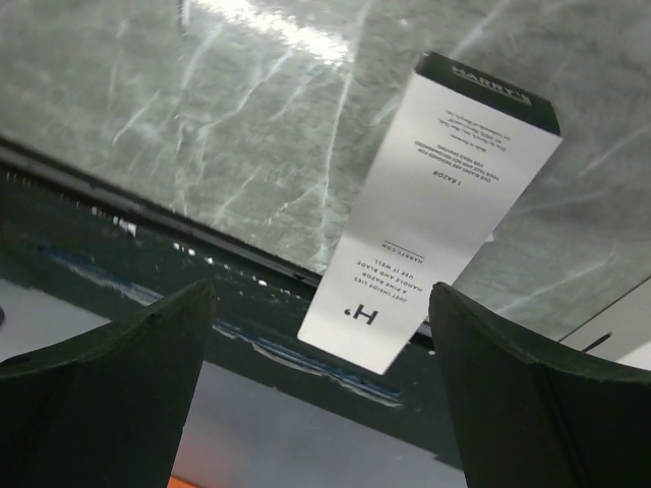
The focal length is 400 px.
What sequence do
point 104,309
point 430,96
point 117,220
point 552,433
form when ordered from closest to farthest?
point 552,433, point 430,96, point 117,220, point 104,309

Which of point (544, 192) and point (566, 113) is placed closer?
point (566, 113)

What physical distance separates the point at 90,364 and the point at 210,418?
1.229ft

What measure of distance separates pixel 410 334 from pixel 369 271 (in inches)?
1.81

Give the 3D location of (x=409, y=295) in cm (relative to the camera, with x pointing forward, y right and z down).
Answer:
(19.6, 3.7, 2.6)

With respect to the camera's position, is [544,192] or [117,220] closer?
[544,192]

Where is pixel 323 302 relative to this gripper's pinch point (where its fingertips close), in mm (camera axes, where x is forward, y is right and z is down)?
(67, 0, 14)

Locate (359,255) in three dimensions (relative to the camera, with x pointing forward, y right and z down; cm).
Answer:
(19.0, 1.2, 0.7)

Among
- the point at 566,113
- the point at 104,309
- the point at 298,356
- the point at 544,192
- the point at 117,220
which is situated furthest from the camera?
the point at 104,309

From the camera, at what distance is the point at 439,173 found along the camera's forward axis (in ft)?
0.506

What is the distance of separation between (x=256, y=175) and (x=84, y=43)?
0.350ft

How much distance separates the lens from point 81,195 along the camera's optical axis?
0.874 ft

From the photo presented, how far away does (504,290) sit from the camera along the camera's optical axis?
221mm

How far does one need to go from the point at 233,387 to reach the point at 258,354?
2.69 inches

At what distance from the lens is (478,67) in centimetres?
16.0

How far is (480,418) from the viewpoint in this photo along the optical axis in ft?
0.322

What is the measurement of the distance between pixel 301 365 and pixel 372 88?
0.211 meters

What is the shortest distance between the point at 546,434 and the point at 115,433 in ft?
0.281

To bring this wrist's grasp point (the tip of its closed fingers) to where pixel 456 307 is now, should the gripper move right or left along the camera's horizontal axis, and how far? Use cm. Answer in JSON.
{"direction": "right", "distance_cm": 4.2}

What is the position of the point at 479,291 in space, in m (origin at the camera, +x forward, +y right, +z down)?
(0.226, 0.083, 0.028)

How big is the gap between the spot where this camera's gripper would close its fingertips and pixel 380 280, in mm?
53

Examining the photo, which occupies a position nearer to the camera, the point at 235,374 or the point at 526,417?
the point at 526,417

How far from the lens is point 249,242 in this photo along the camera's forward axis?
0.823ft

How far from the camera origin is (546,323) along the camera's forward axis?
0.227 meters

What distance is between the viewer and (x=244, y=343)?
309 mm

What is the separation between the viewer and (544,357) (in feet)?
0.258

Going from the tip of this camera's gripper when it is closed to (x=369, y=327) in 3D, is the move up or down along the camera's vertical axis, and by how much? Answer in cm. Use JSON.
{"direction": "down", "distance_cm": 2.8}
